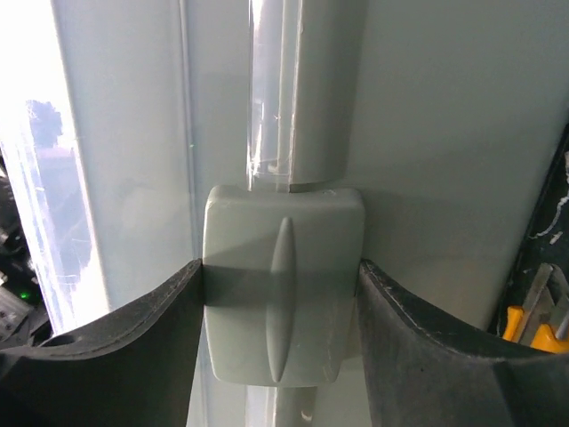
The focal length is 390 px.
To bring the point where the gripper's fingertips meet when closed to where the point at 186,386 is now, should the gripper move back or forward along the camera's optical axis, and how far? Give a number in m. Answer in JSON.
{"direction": "back", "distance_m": 0.040}

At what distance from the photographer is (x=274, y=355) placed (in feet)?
0.487

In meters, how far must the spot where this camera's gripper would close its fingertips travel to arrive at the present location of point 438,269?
0.075

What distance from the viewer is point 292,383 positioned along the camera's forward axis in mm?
156

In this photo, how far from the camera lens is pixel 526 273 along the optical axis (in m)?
0.170

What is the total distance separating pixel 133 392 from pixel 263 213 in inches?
2.77

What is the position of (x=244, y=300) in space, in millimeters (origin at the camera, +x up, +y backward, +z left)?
(-32, -141, 15)

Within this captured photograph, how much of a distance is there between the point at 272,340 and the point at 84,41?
128 mm

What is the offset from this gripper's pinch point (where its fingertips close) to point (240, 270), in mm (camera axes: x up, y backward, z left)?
(-1, 13, 8)

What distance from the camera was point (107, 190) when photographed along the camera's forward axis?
16.1 centimetres

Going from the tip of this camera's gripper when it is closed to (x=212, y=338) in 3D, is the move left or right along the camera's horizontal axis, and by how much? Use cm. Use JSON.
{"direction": "left", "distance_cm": 2.1}

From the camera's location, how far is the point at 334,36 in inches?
4.81

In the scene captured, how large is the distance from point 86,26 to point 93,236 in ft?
0.281

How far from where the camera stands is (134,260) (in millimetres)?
176

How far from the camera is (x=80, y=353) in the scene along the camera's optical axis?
0.060 m

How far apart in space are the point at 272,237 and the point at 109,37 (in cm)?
9.1

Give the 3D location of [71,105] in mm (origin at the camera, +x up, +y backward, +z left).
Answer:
(41, -146, 81)

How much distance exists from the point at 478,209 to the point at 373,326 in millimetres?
74

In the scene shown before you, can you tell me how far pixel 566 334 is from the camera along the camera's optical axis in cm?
13.4

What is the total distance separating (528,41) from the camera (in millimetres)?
127

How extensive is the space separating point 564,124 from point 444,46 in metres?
0.059

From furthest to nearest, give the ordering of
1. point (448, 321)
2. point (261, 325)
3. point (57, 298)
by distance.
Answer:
point (57, 298)
point (261, 325)
point (448, 321)

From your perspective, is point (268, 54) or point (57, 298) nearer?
point (268, 54)

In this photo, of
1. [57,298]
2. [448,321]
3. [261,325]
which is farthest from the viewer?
[57,298]

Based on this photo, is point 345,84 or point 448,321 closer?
point 448,321

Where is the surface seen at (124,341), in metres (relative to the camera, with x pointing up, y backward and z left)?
(-0.024, -0.072, 0.030)
